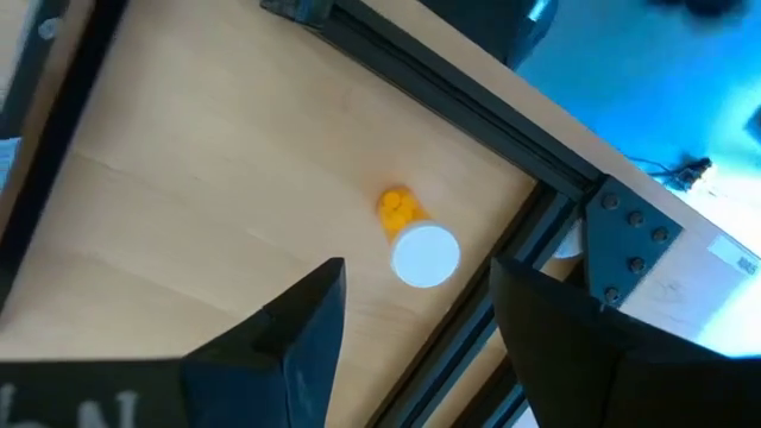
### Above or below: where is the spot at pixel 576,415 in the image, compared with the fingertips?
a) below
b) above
a)

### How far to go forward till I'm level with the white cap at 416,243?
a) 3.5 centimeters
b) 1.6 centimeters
a)

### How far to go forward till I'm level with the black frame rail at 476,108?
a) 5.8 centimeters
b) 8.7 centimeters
b)

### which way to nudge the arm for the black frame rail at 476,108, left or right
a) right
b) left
a)

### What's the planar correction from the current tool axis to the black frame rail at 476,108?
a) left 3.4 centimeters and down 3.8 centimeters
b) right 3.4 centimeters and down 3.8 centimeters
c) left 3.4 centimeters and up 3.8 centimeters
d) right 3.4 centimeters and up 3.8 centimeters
d)

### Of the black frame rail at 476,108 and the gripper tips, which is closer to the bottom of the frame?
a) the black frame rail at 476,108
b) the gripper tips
b)

